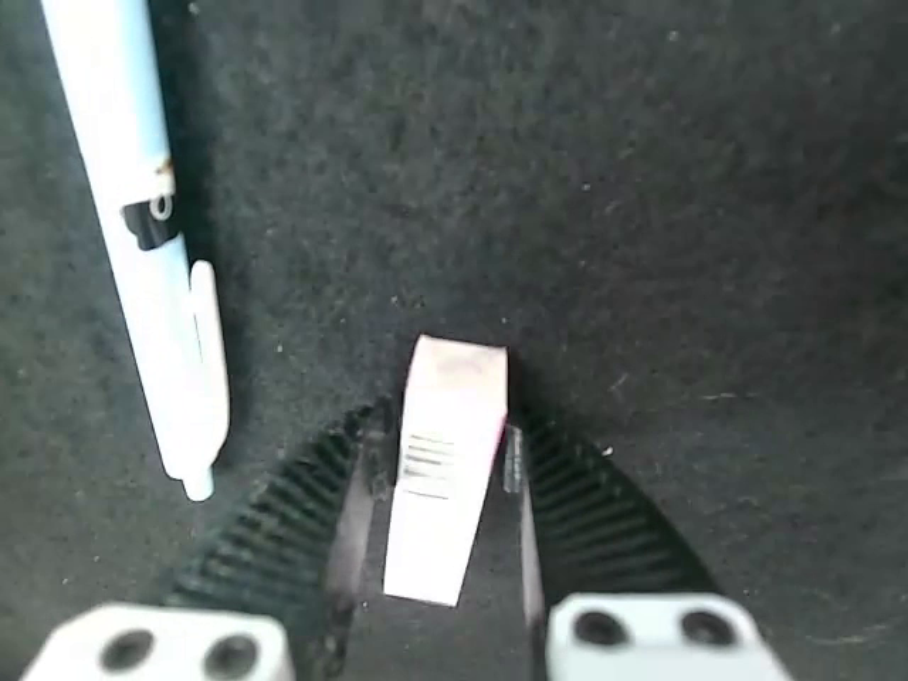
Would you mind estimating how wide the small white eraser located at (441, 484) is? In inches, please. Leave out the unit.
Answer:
0.7
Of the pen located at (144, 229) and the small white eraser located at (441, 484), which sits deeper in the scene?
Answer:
small white eraser
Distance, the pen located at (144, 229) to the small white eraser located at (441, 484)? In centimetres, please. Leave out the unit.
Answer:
6.7
